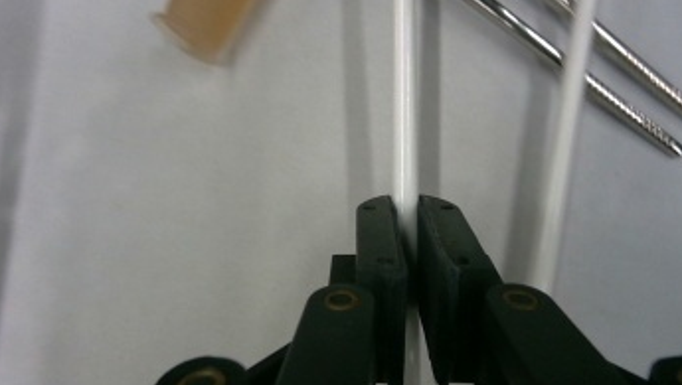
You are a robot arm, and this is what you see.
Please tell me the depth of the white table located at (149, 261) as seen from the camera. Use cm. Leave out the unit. 13.0
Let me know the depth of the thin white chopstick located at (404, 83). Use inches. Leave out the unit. 5.0
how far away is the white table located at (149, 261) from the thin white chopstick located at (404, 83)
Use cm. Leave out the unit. 9.2
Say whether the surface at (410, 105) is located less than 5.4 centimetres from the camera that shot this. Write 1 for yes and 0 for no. 0
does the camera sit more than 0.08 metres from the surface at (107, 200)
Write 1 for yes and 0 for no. 1
